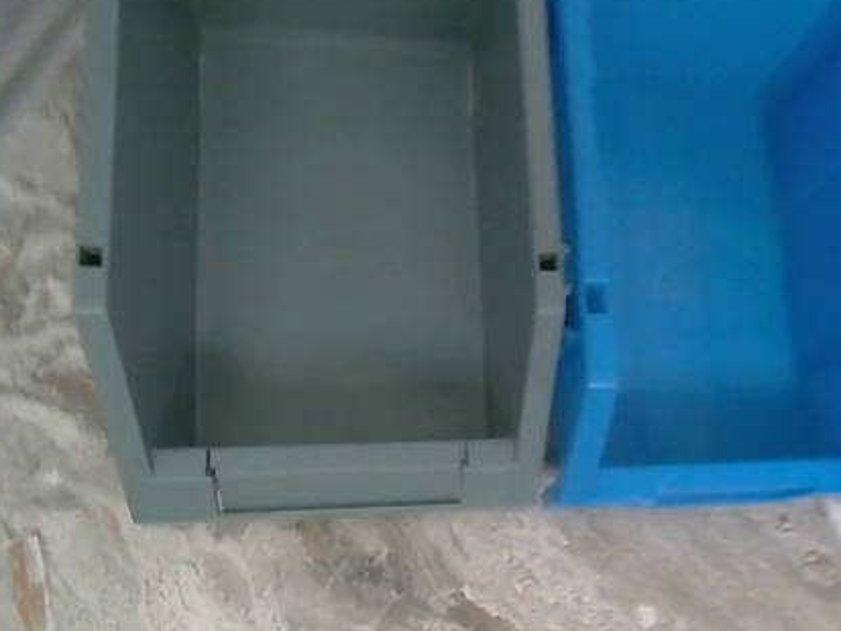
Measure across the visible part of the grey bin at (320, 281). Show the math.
Real size ≈ 14.9 cm
Opposite edges: (82, 230), (558, 230)
Size in pixels = 558 − 82 = 476 px
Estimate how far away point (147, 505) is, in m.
0.29
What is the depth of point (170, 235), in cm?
31.4
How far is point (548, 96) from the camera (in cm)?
28.0
